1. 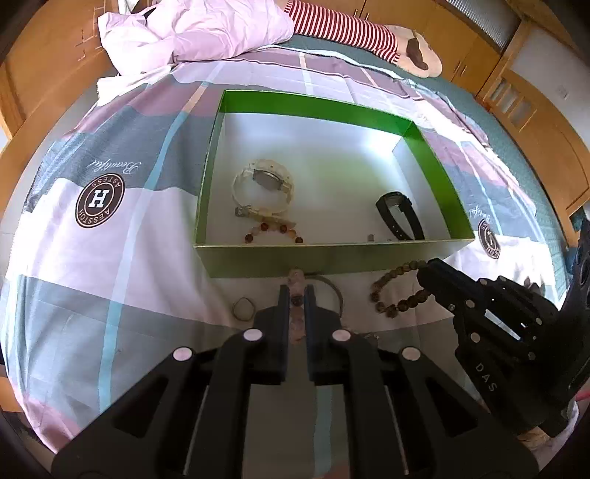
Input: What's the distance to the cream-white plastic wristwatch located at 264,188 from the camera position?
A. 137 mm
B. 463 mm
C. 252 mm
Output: C. 252 mm
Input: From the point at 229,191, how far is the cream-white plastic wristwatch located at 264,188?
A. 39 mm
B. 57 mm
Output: A. 39 mm
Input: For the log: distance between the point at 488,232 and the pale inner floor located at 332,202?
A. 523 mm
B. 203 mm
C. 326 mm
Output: C. 326 mm
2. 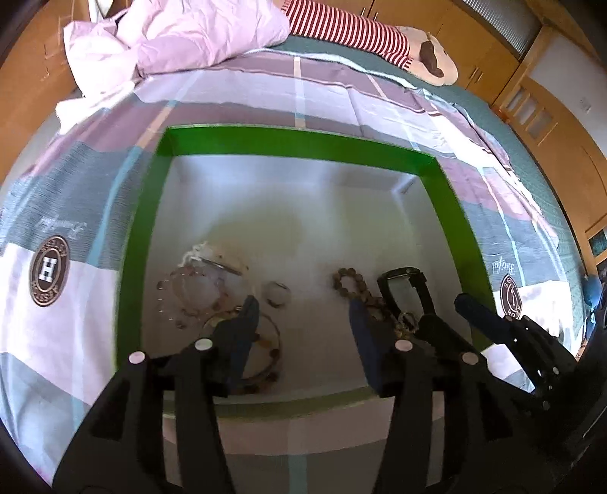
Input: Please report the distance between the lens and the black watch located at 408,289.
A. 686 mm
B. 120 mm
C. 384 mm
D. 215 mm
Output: D. 215 mm
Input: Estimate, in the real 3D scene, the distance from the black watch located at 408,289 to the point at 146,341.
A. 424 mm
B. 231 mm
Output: B. 231 mm
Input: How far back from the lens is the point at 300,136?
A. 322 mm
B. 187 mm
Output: B. 187 mm
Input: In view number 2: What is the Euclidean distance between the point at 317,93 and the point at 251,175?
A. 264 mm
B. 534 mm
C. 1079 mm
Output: A. 264 mm
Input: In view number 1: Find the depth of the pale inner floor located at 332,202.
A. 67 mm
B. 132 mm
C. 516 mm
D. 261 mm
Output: D. 261 mm
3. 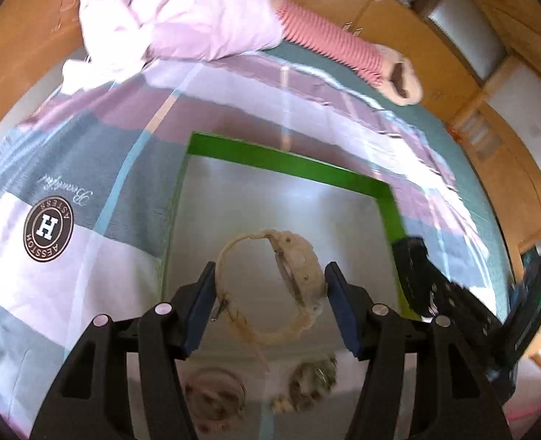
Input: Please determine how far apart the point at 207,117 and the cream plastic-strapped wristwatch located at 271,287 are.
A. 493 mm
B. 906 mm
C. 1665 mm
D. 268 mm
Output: D. 268 mm
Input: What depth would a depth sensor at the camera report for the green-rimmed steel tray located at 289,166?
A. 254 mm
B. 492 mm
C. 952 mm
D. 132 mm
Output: A. 254 mm
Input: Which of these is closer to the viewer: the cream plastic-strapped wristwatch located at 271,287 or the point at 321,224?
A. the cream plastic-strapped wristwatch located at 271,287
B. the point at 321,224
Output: A. the cream plastic-strapped wristwatch located at 271,287
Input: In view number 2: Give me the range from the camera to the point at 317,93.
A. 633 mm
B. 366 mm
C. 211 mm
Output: B. 366 mm
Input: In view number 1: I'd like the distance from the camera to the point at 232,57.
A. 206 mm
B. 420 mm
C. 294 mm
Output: B. 420 mm
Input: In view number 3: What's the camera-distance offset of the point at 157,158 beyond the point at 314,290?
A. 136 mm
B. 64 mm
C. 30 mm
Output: A. 136 mm
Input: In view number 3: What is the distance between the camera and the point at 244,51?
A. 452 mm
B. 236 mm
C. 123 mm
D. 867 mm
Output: A. 452 mm
